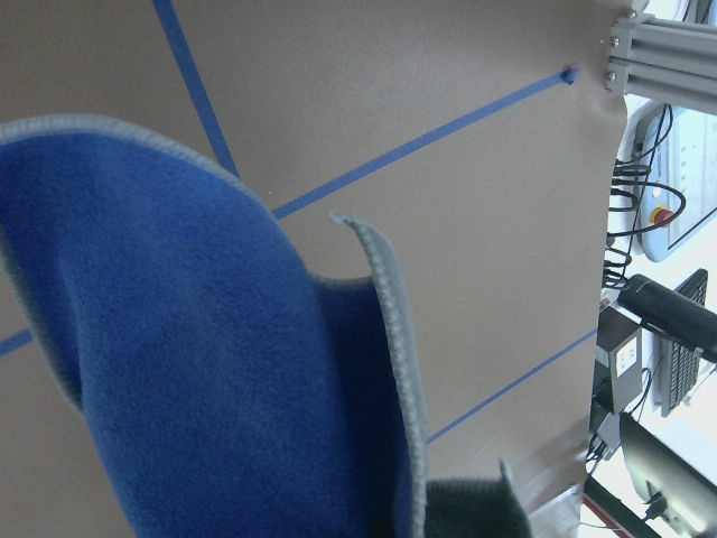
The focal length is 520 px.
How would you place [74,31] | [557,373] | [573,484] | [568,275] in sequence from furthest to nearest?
[573,484]
[557,373]
[568,275]
[74,31]

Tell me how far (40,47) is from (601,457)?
3.548 ft

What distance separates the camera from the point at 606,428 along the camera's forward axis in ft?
3.175

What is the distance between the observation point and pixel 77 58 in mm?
289

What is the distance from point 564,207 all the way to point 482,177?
0.141m

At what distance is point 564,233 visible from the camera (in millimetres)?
599

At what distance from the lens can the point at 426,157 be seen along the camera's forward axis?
0.446 metres

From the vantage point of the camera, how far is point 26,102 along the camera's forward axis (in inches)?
11.29

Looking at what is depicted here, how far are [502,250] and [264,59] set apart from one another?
327mm

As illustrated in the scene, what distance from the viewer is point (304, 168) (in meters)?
0.393

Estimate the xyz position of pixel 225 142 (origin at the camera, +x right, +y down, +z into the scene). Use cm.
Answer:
(-9.0, -8.8, 35.4)

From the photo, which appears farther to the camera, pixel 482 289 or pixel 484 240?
pixel 482 289

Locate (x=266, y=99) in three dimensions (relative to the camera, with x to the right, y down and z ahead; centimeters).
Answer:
(-6.3, -11.7, 35.3)

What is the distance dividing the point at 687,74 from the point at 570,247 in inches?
9.01

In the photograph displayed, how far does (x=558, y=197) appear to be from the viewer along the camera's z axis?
562 mm

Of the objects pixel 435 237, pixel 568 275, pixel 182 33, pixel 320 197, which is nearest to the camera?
pixel 182 33

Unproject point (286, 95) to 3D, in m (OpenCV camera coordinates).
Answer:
(-0.050, -0.121, 0.359)

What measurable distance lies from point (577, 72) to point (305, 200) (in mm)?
285

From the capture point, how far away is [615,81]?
0.497 metres

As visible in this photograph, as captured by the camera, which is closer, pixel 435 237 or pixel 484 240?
pixel 435 237

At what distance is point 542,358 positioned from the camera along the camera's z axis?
710 mm

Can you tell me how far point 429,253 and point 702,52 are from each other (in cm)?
27.6

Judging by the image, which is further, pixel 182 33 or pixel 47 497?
pixel 47 497
